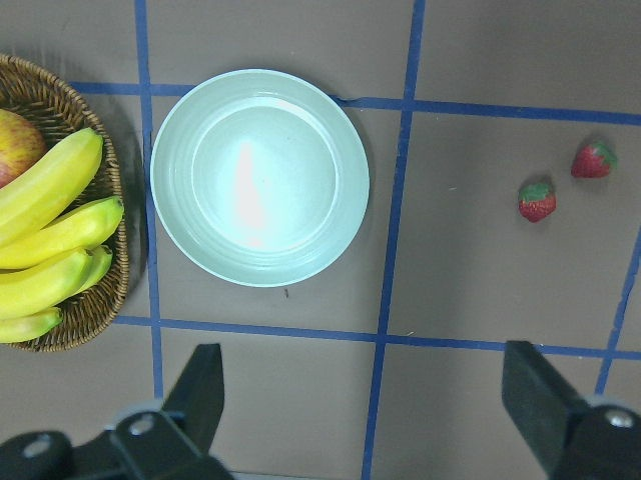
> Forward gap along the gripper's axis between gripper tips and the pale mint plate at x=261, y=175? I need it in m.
0.292 metres
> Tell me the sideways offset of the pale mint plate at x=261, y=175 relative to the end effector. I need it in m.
left 0.080 metres
